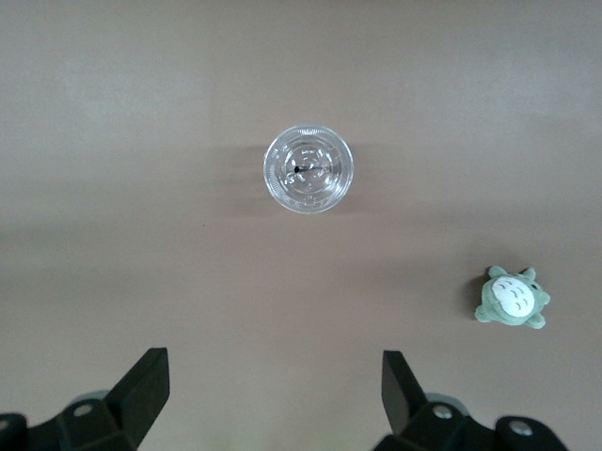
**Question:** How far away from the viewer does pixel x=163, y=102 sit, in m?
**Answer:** 0.513 metres

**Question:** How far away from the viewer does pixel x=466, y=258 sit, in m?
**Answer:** 0.583 metres

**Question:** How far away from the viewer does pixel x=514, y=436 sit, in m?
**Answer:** 0.093 metres

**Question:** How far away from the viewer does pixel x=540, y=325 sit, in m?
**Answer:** 0.541 metres

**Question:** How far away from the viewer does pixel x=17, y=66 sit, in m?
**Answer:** 0.496 metres

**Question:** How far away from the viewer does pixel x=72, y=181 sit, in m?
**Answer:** 0.534 metres

